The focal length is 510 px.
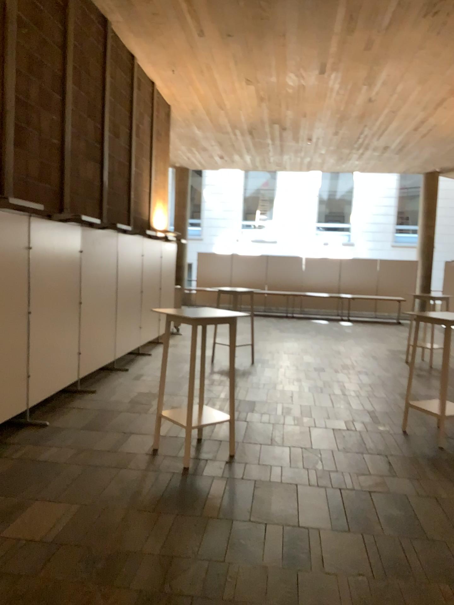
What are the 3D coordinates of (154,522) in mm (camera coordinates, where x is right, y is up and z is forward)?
(-435, -1360, 3053)

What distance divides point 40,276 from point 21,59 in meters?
2.00

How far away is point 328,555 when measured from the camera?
2.80m

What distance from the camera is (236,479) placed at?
3727 millimetres

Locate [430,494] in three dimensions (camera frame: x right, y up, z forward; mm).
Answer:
(1485, -1441, 3697)

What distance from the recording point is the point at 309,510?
3314 mm

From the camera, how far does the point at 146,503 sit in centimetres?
328

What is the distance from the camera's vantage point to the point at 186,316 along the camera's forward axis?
4020mm

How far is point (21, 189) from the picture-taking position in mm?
4746

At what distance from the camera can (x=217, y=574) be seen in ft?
8.47

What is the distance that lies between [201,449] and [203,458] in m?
0.17

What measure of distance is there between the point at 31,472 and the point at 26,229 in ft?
7.02

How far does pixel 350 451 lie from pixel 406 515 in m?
1.08

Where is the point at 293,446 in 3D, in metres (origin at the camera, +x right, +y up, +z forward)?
(0.59, -1.32, 4.44)

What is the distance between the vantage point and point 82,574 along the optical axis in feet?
8.30

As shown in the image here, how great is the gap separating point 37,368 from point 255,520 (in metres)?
2.72

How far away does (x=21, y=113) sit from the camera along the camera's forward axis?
4.69m
